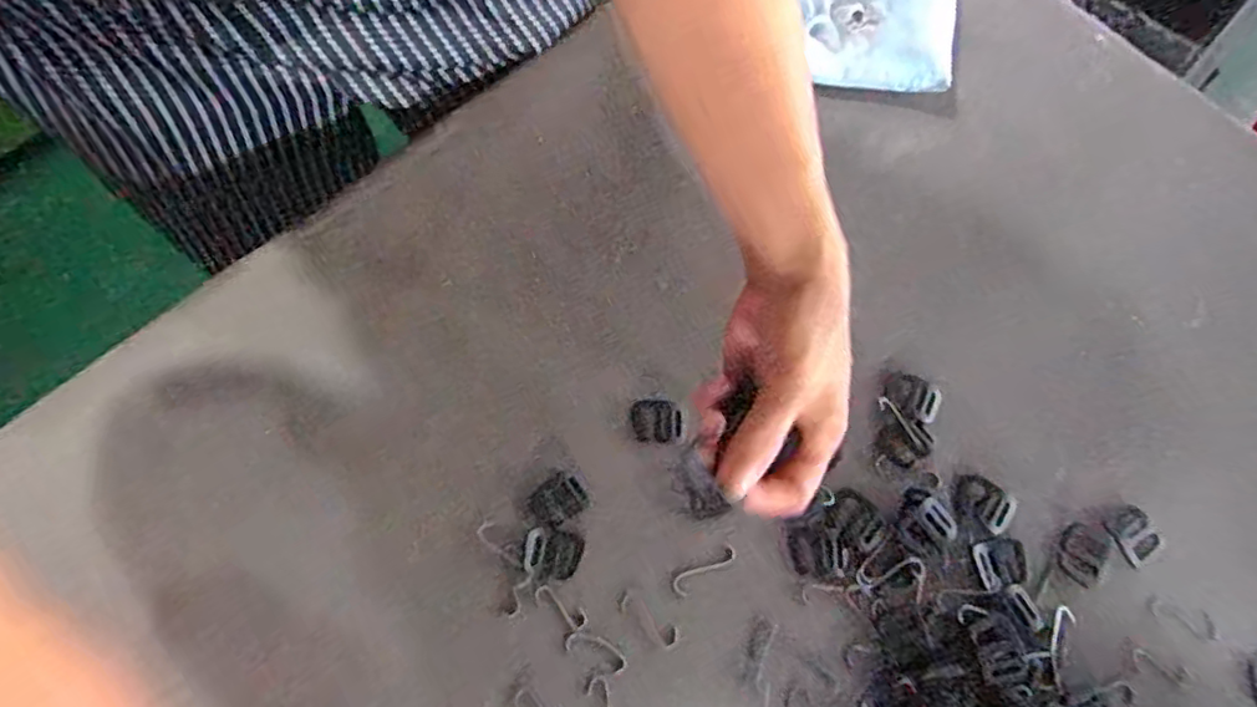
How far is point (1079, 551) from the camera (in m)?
0.414
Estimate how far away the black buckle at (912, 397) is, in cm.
44.1
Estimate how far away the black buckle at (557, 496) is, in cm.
41.4
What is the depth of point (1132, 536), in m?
0.416
